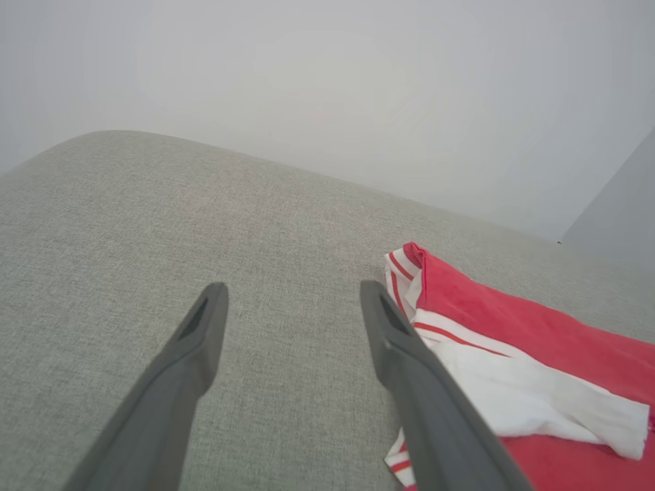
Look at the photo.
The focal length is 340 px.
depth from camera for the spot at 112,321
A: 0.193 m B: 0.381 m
A: 0.193 m

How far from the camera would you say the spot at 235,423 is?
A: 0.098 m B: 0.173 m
B: 0.173 m

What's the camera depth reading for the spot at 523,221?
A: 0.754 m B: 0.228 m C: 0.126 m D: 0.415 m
A: 0.754 m

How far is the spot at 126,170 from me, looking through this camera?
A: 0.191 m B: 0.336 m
B: 0.336 m

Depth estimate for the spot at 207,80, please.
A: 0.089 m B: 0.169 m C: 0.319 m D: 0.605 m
D: 0.605 m

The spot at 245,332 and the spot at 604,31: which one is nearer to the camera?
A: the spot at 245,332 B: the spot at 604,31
A: the spot at 245,332

